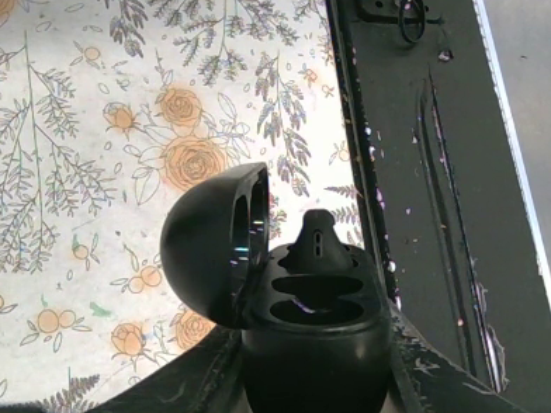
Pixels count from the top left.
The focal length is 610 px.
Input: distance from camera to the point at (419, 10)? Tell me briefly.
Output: 473 mm, roughly.
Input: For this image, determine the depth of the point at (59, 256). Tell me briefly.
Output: It's 356 mm away.
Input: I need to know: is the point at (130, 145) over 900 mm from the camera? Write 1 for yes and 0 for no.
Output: 0
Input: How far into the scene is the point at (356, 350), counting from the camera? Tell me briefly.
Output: 97 mm from the camera.
